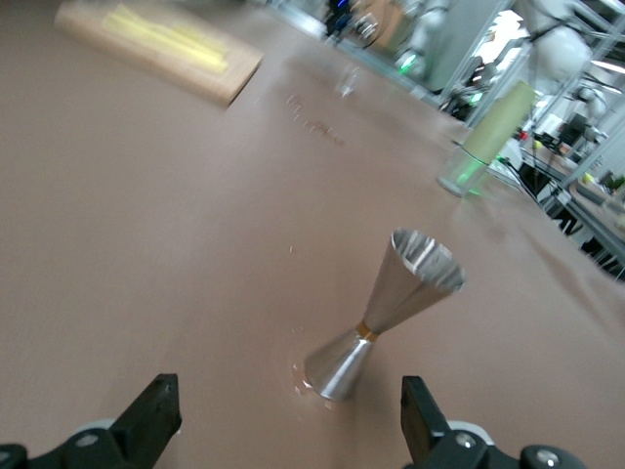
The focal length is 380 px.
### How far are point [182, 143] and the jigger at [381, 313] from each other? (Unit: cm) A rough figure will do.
30 centimetres

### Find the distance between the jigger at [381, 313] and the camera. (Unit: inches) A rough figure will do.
9 inches

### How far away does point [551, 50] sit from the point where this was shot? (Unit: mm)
942 millimetres

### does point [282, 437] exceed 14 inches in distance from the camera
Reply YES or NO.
NO

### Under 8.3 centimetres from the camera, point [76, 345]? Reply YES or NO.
NO

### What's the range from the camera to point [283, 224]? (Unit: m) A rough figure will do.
0.38 metres

